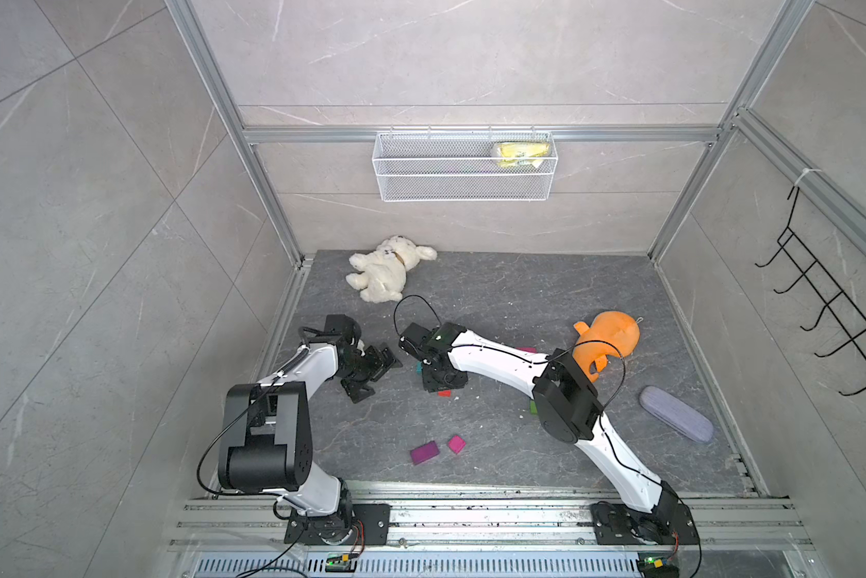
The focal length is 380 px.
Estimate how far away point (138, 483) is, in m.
0.668
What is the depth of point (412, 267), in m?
1.158
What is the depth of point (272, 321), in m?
1.134
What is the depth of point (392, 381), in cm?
95.4
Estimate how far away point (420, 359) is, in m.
0.787
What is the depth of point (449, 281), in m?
1.170
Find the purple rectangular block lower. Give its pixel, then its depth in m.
(420, 454), 0.837 m
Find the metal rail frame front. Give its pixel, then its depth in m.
(211, 539), 0.737 m
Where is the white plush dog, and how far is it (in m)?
(379, 277), 1.043 m
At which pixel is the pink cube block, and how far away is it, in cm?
(456, 444), 84.6 cm
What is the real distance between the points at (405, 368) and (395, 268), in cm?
29.5
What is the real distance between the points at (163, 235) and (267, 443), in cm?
50.6
